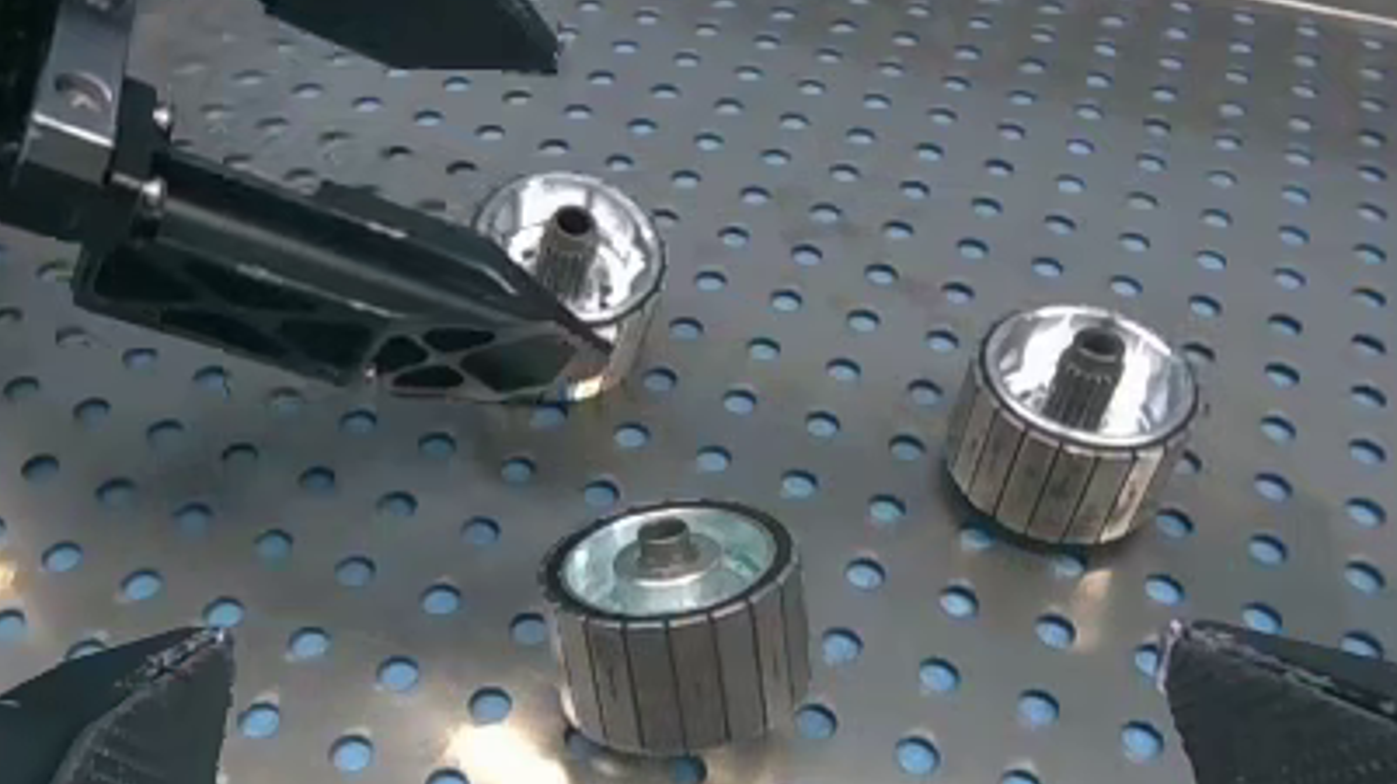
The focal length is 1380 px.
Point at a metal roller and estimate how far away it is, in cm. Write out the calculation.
Location: (677, 601)
Edge pixels: (558, 649), (802, 605)
Span in pixels = sqrt((802 - 558)^2 + (649 - 605)^2) = 248 px
Real span: about 3.4 cm
Distance from the camera = focal length * real span / span in pixels = 1380 * 3.4 / 248 = 18.9 cm
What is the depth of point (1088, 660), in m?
0.223
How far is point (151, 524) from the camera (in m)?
0.238
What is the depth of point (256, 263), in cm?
19.6
